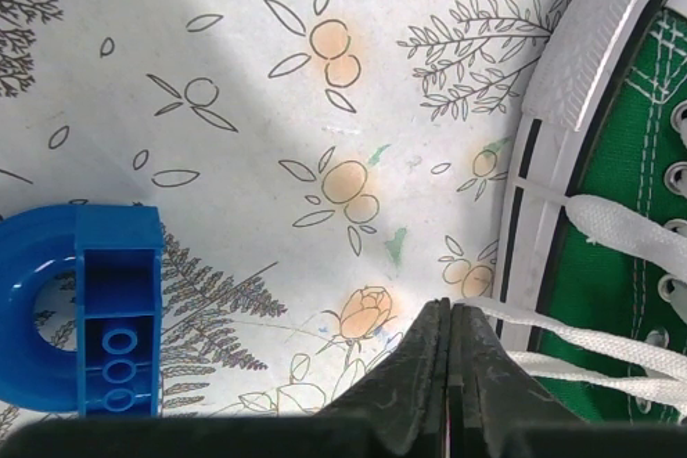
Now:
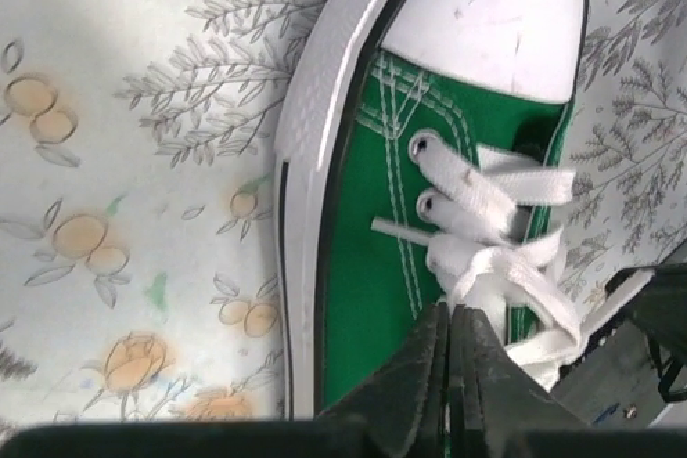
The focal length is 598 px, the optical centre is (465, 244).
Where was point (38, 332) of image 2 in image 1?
[295, 273]
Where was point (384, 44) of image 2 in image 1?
[670, 3]
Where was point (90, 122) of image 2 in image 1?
[374, 68]
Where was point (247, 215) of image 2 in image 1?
[485, 174]
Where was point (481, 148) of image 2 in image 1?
out of view
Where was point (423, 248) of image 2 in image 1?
[662, 220]
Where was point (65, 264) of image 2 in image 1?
[328, 209]
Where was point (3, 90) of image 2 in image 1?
[310, 32]
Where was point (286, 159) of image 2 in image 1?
[538, 118]
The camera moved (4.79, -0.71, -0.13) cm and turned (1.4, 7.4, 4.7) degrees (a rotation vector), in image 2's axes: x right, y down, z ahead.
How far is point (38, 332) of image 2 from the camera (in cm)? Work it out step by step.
Match in image 1: (295, 273)
Lens distortion: small
Corrected for the turn = (295, 273) rotated by (-1.4, -7.4, -4.7) degrees = (211, 307)
Shift in x = 211 - 38 = 173 px
Pixels from centre = 211 - 465 = -254 px
Depth = (focal length · move right - pixels from centre · move ahead) / shift = (598 · 4.79 - (-254) · (-0.13)) / 173 = (2864.42 - 33.02) / 173 = 2831.4 / 173 = 16.4 cm
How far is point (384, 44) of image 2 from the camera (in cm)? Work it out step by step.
Match in image 1: (670, 3)
Lens distortion: small
Corrected for the turn = (670, 3) rotated by (-1.4, -7.4, -4.7) degrees = (567, 15)
Shift in x = 567 - 384 = 183 px
Pixels from centre = 567 - 465 = 102 px
Depth = (focal length · move right - pixels from centre · move ahead) / shift = (598 · 4.79 - 102 · (-0.13)) / 183 = (2864.42 - (-13.26)) / 183 = 2877.68 / 183 = 15.7 cm
